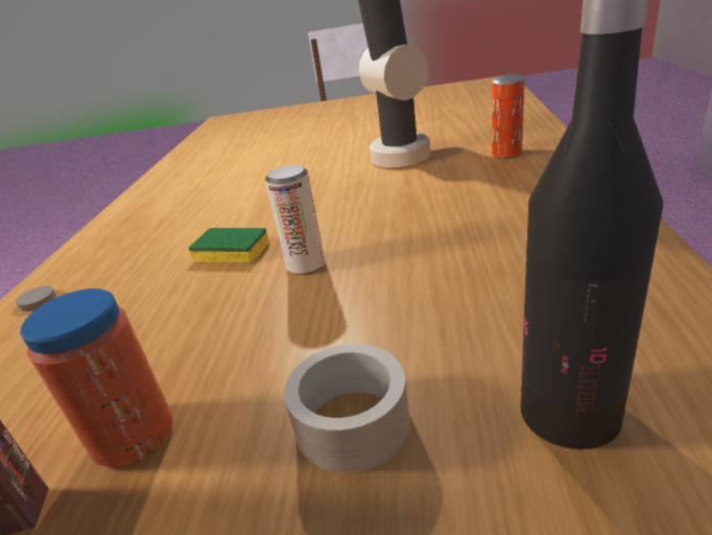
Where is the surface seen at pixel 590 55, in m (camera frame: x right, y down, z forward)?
(0.123, -0.111, 0.277)

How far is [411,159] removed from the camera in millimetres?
955

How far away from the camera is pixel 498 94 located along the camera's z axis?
2.873 ft

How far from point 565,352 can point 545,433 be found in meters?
0.09

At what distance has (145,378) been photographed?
421 millimetres

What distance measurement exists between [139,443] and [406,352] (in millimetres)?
256

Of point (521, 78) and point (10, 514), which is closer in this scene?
point (10, 514)

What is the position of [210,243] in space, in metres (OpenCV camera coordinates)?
(-0.210, -0.034, 0.734)

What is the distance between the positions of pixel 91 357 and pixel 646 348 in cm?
47.0

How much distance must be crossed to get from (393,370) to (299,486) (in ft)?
0.38

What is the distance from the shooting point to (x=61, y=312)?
1.276ft

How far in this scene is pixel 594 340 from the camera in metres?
0.33

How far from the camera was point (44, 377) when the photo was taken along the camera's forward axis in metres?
0.38

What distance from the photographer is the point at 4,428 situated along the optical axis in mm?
381

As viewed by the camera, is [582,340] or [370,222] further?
[370,222]

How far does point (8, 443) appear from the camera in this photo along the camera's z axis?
15.03 inches
